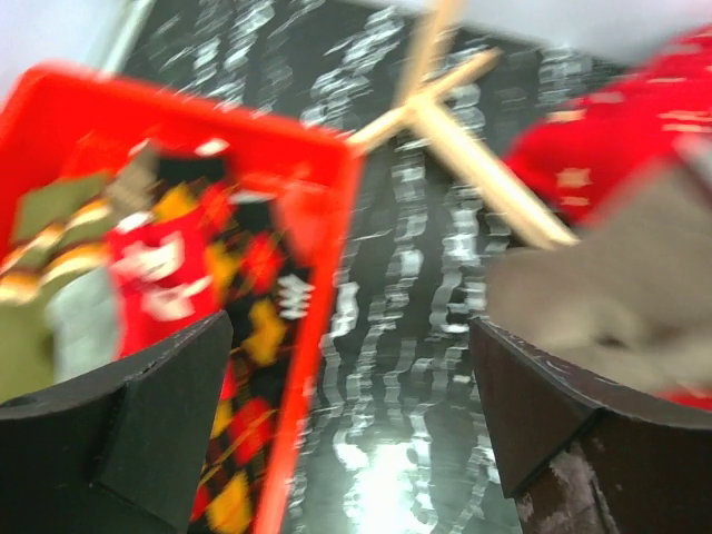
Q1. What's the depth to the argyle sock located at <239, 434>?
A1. 34.0 centimetres

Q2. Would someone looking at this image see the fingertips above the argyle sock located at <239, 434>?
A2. Yes

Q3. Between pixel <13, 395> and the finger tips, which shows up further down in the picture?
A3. Pixel <13, 395>

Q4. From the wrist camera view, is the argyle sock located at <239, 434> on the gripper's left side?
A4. Yes

